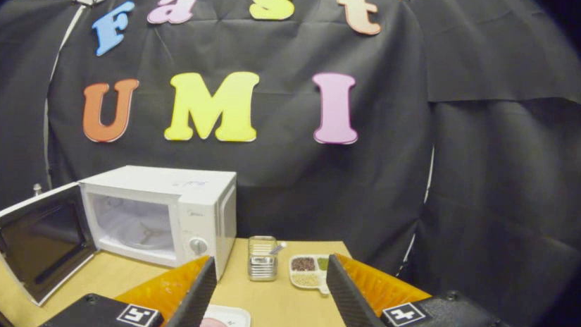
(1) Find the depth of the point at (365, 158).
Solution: 0.857 m
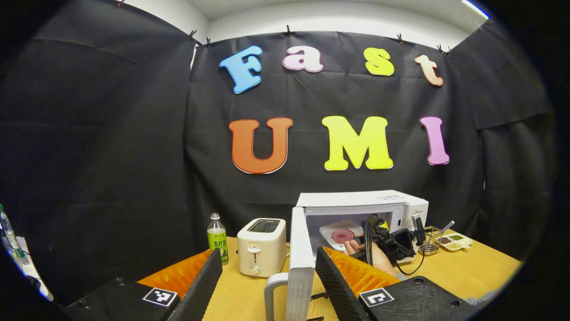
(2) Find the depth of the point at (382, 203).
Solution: 0.462 m
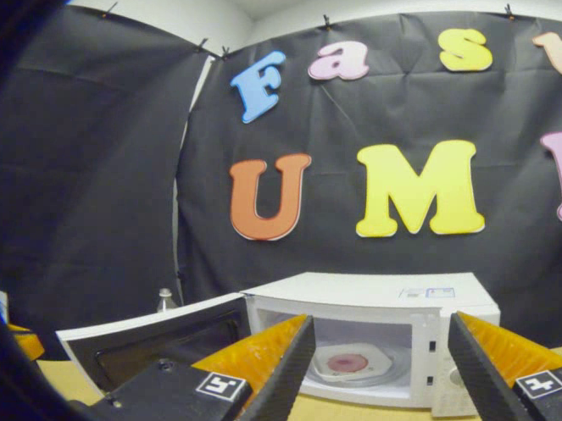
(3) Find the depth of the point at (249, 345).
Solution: 0.119 m
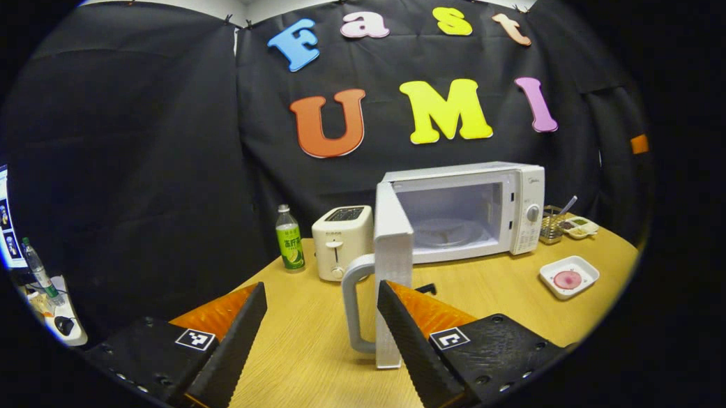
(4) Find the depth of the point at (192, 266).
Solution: 0.587 m
